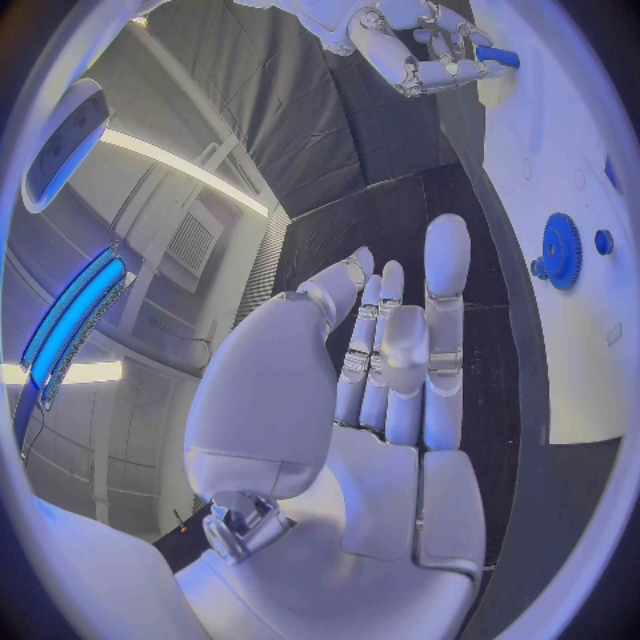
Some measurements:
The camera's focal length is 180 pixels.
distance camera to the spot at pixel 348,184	1139 mm.
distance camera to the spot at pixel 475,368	549 mm.
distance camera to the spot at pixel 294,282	1120 mm.
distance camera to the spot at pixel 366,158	979 mm.
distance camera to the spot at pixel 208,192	1556 mm.
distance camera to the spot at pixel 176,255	1375 mm.
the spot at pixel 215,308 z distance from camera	1595 mm.
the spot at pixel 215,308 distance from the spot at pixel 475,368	1979 mm.
